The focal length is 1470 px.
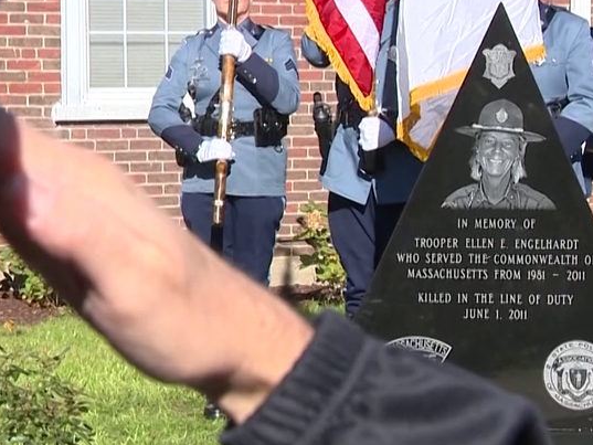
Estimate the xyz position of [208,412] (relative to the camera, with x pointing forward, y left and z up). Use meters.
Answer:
(6.93, 0.42, -0.90)

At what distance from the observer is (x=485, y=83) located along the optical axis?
5.62 meters

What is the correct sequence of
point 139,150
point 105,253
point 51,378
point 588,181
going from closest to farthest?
1. point 105,253
2. point 51,378
3. point 588,181
4. point 139,150

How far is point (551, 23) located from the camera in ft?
24.2

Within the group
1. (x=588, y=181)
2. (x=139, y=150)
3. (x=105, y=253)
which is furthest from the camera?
(x=139, y=150)

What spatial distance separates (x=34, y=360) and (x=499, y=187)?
187 cm

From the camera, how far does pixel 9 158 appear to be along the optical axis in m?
0.92

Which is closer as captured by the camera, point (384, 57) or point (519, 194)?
point (519, 194)

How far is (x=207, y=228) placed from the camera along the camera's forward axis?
823 centimetres

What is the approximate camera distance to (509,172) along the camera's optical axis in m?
5.57

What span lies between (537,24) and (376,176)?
1252 millimetres

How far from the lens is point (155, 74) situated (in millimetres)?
10310

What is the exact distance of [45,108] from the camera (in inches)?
391

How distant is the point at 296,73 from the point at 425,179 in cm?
260

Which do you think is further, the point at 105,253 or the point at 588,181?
the point at 588,181

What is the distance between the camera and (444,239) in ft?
18.4

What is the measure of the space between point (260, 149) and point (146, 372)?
7032mm

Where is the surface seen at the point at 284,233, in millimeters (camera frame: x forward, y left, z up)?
(10300, 86, -77)

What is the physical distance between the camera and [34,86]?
9.86m

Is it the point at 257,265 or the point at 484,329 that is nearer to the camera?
the point at 484,329

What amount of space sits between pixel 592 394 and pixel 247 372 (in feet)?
15.3

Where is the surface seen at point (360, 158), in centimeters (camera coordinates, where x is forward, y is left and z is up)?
(767, -33, 33)

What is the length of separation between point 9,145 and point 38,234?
2.4 inches
